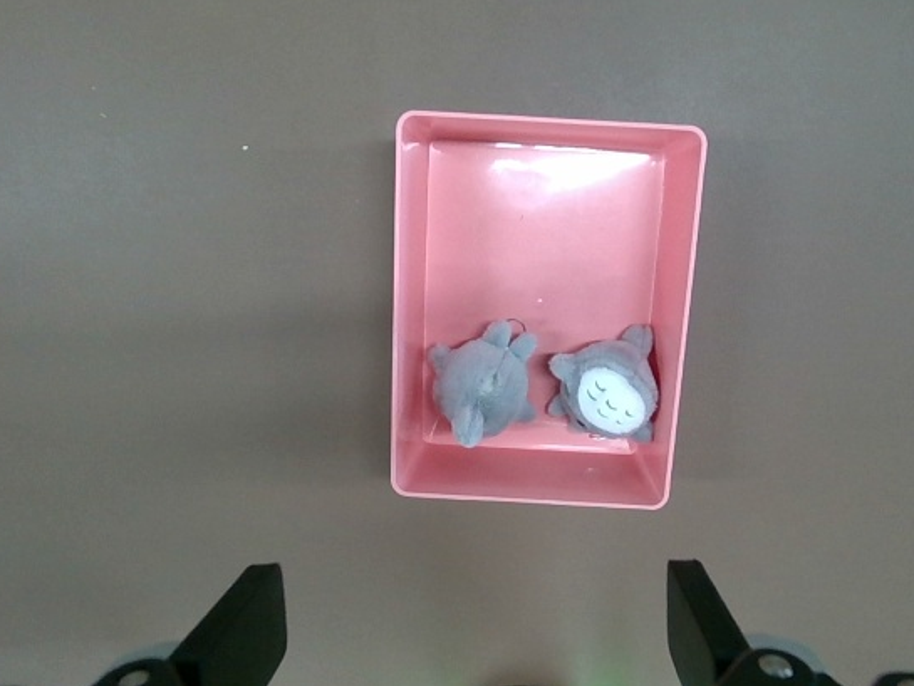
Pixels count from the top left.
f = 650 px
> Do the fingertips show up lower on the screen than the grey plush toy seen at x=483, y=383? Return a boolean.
true
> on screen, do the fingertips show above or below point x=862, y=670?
above
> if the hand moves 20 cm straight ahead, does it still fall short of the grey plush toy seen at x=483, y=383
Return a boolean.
true
